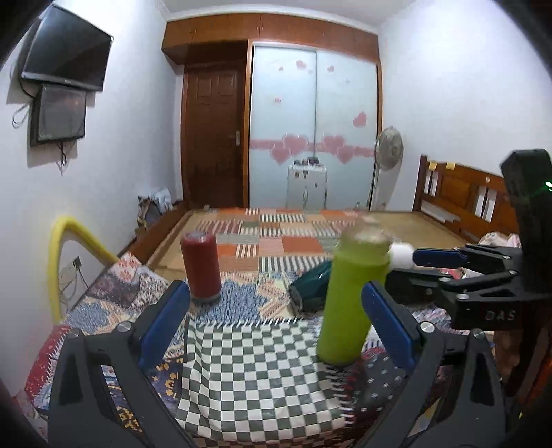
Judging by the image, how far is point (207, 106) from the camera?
2358 mm

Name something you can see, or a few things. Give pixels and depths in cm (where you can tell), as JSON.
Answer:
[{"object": "checkered cloth", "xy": [255, 365], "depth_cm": 22.5}, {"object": "red cup", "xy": [201, 265], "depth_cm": 30.9}, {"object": "yellow foam hoop", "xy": [69, 248]}]

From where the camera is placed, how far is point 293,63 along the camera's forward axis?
1787 millimetres

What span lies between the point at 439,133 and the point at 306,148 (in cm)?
134.7

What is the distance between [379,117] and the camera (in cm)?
203.1

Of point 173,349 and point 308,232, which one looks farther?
point 308,232

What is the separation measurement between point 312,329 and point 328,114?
2.222 metres

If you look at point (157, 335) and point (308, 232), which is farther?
point (308, 232)

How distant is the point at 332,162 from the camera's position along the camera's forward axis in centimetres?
219.3

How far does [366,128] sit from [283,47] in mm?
1303

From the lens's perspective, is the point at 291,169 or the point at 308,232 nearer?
the point at 308,232

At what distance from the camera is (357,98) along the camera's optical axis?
1957mm

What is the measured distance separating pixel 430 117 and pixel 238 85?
7.361 feet

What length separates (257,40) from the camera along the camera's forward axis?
5.335 ft

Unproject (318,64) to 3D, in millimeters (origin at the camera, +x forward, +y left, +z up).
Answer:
(1797, -458, 1708)

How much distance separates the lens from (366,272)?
0.173 metres

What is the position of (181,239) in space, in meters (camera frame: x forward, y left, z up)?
(0.305, 0.148, -0.028)

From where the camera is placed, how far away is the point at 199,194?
2735 millimetres
